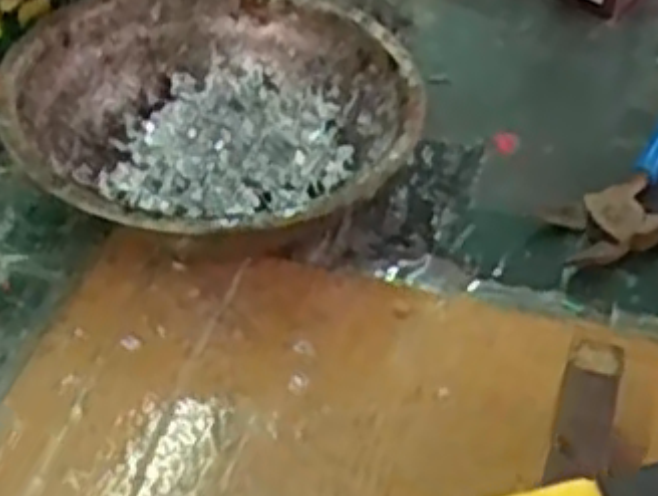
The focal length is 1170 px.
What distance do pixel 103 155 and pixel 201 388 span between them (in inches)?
4.05

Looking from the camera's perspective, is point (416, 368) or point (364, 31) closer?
point (416, 368)

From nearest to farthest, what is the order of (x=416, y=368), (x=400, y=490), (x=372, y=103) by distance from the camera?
(x=400, y=490) < (x=416, y=368) < (x=372, y=103)

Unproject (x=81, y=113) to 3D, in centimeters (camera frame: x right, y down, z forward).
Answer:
(-8.2, -4.4, 40.4)

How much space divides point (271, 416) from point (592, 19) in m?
0.240

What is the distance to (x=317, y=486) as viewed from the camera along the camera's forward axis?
0.313 metres

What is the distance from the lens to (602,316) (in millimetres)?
361

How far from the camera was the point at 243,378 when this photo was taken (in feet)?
1.115

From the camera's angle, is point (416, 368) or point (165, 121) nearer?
point (416, 368)

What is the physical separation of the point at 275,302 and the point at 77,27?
117 mm

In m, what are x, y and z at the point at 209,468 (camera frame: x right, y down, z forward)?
(-0.032, 0.059, 0.315)

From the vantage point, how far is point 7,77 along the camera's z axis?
37.4 centimetres

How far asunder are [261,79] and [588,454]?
201 millimetres

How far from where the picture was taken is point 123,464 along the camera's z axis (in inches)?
12.36

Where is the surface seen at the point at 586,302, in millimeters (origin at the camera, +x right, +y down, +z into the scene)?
(82, 17, 365)

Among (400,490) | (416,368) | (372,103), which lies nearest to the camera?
(400,490)

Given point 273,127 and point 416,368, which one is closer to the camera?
point 416,368

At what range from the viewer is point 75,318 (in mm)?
357

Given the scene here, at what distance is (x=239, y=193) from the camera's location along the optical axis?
389 mm

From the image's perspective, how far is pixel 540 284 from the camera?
0.369 m

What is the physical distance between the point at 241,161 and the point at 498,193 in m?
0.087

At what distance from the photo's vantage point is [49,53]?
0.391 meters
